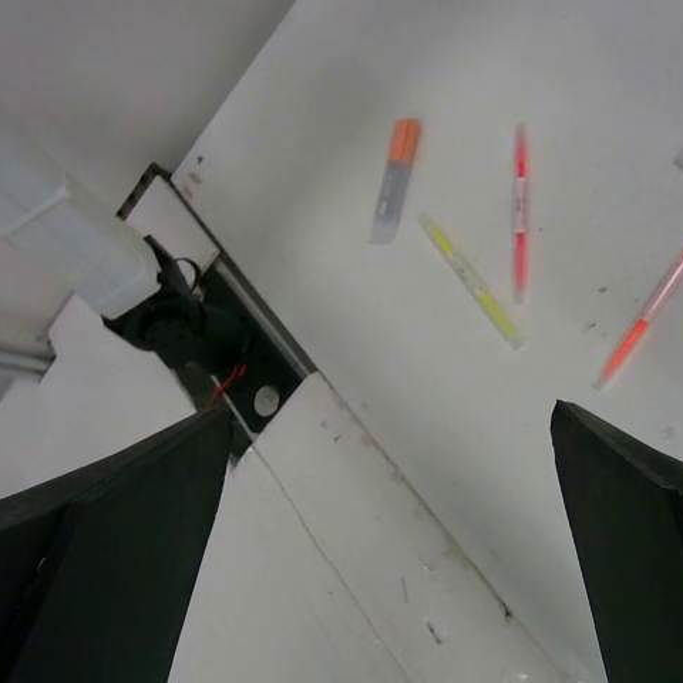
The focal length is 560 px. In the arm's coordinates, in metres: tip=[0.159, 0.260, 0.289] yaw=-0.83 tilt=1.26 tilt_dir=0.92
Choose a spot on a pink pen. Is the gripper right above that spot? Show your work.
Pink pen: pixel (522, 212)
Spot straight below the gripper: (607, 490)
Gap right in the picture ≈ -0.035 m
Gap up in the picture ≈ 0.212 m
Picture right, in the arm's axes = (cos(yaw), sin(yaw)) = (cos(-0.83), sin(-0.83)) = (0.675, -0.738)
Picture up, in the arm's axes = (-sin(yaw), cos(yaw)) = (0.738, 0.675)
Move = gap right · picture right + gap up · picture up = -0.035 · (0.675, -0.738) + 0.212 · (0.738, 0.675) = (0.133, 0.169) m
Goal = tip + move = (0.159, 0.260) + (0.133, 0.169) = (0.292, 0.429) m
Length of the move = √(0.133² + 0.169²) = 0.215 m
Lined up (within 0.02 m)? 0.215 ≥ 0.02, so no
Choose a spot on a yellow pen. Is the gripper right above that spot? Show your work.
Yellow pen: pixel (494, 309)
Spot straight below the gripper: (607, 490)
Gap right in the picture ≈ -0.067 m
Gap up in the picture ≈ 0.140 m
Picture right, in the arm's axes = (cos(yaw), sin(yaw)) = (cos(-0.83), sin(-0.83)) = (0.675, -0.738)
Picture up, in the arm's axes = (-sin(yaw), cos(yaw)) = (0.738, 0.675)
Move = gap right · picture right + gap up · picture up = -0.067 · (0.675, -0.738) + 0.140 · (0.738, 0.675) = (0.058, 0.144) m
Goal = tip + move = (0.159, 0.260) + (0.058, 0.144) = (0.217, 0.404) m
Length of the move = √(0.058² + 0.144²) = 0.155 m
Lined up (within 0.02 m)? 0.155 ≥ 0.02, so no
